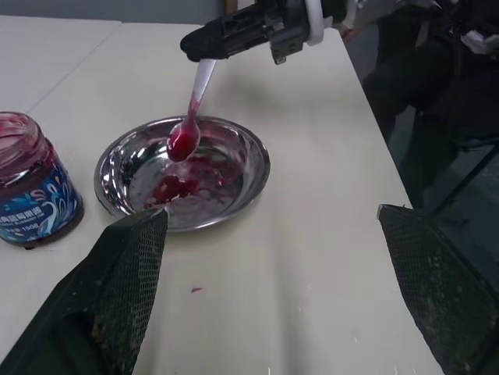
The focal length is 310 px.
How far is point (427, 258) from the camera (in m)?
0.075
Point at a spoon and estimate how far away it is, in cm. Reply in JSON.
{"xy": [196, 106], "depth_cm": 27.0}
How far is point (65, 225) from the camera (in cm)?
21.7
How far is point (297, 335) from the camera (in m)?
0.176
